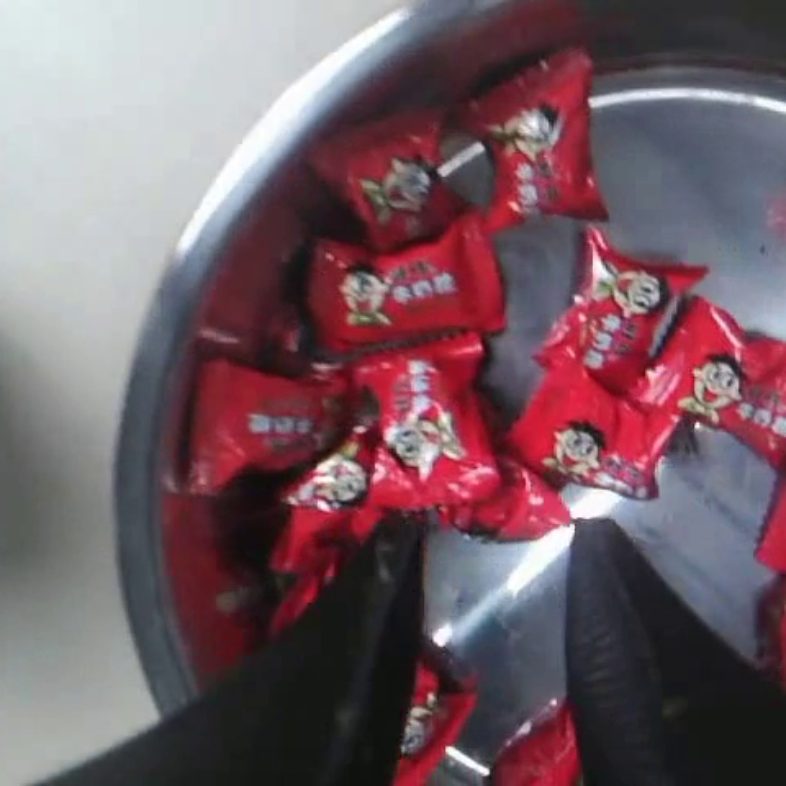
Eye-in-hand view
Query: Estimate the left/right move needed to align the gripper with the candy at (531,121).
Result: Right: 0.7 cm
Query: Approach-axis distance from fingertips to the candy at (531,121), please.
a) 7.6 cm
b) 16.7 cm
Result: a
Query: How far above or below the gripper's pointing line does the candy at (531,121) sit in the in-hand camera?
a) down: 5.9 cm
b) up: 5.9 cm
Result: b
